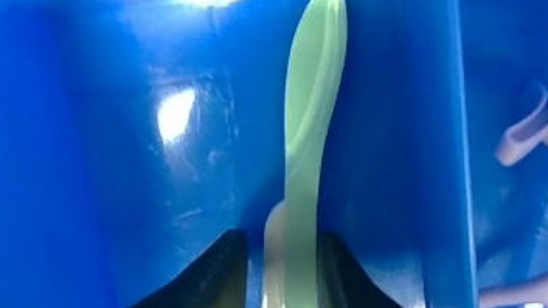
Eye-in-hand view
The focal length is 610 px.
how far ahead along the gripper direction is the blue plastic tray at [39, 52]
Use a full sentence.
In the gripper's forward direction, the gap from the tips to the blue plastic tray at [39, 52] measures 0.023 m.
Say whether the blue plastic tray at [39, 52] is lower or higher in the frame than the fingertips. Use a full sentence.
In the frame, the blue plastic tray at [39, 52] appears higher than the fingertips.
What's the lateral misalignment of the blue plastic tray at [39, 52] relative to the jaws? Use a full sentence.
With respect to the gripper tips, the lateral displacement of the blue plastic tray at [39, 52] is 0.052 m to the left.
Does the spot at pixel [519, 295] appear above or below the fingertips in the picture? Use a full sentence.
The spot at pixel [519, 295] appears below the fingertips in the picture.
